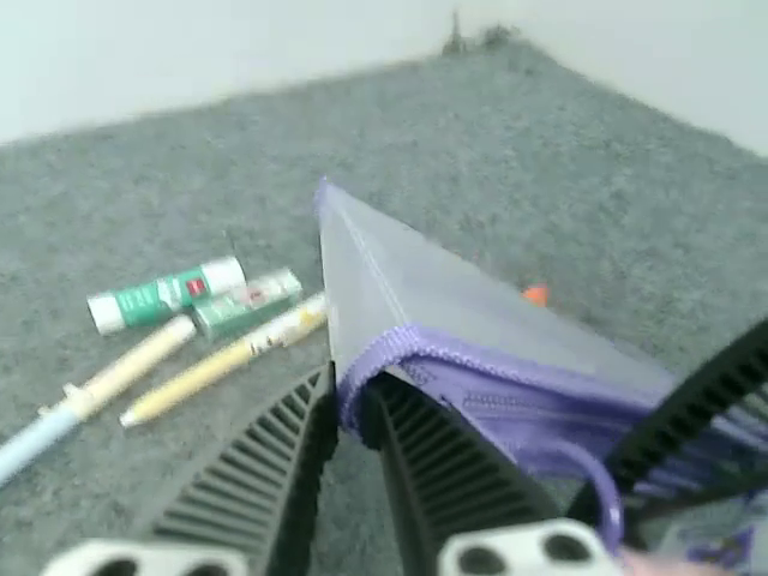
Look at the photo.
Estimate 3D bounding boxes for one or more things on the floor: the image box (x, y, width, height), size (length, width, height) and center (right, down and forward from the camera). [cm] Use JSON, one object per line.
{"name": "green glue stick", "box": [88, 257, 158, 78], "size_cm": [8.0, 2.0, 1.7], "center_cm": [-11.9, 0.6, 30.5]}

